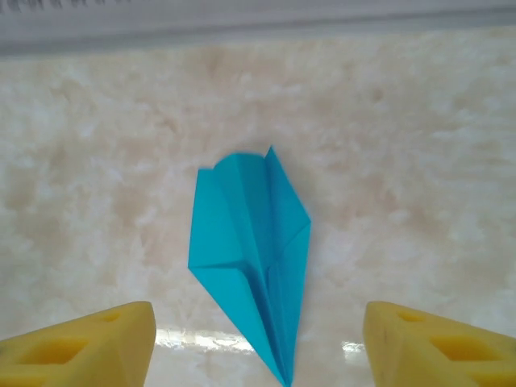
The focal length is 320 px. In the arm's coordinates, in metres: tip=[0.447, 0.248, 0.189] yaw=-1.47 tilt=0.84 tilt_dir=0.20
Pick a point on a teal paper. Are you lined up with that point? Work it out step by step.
Teal paper: pixel (256, 301)
Where the gripper would land if it went straight down: (283, 321)
Offset right in the picture: about -0.022 m
Offset up in the picture: about 0.015 m
Picture right, in the arm's axes = (cos(yaw), sin(yaw)) = (cos(-1.47), sin(-1.47)) = (0.101, -0.995)
Picture up, in the arm's axes = (-sin(yaw), cos(yaw)) = (0.995, 0.101)
Move = offset right * picture right + offset up * picture up = -0.022 * (0.101, -0.995) + 0.015 * (0.995, 0.101) = (0.013, 0.023) m
Goal = tip + move = (0.447, 0.248) + (0.013, 0.023) = (0.460, 0.271) m
Length of the move = sqrt(0.013^2 + 0.023^2) = 0.026 m
Lined up (within 0.02 m)? 0.026 >= 0.02, so no
